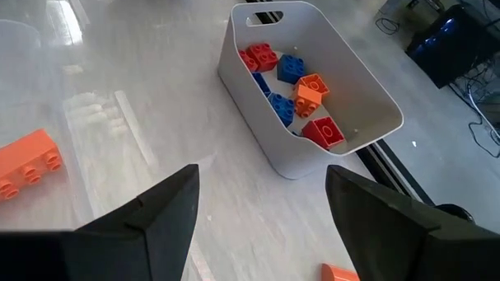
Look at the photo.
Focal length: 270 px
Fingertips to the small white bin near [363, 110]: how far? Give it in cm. Around 26.5 centimeters, I'd say.
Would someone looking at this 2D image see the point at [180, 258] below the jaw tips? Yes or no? Yes.
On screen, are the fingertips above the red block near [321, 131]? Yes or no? No.
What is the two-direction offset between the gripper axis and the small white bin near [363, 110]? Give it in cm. Go 14.4 centimeters right and 3.4 centimeters down.
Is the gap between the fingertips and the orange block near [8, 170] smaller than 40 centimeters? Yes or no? yes
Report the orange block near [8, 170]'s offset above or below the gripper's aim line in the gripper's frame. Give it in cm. Go 3.0 centimeters down.
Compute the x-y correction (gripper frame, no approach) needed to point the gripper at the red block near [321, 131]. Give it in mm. It's 80 millimeters right and 43 millimeters down in the gripper's frame.
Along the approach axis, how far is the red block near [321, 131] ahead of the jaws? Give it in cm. The red block near [321, 131] is 17.2 centimeters ahead.
